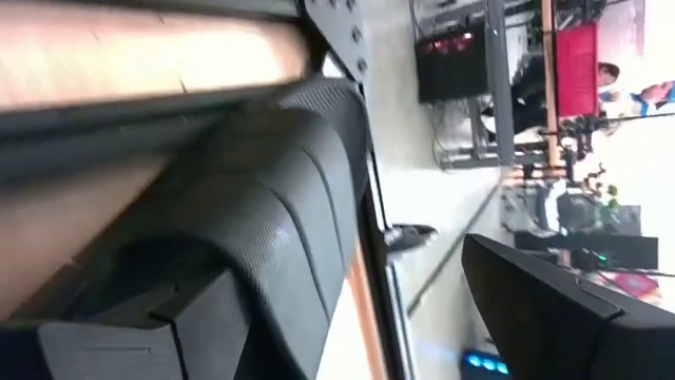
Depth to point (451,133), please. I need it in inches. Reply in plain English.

It's roughly 108.0 in from the lens.

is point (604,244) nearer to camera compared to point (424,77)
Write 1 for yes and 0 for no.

0

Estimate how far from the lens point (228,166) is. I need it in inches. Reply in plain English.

About 4.6 in.

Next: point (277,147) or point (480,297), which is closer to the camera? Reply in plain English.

Closer: point (480,297)

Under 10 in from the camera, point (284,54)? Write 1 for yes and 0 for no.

1

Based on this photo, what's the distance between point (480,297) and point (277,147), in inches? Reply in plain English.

Roughly 3.3 in.

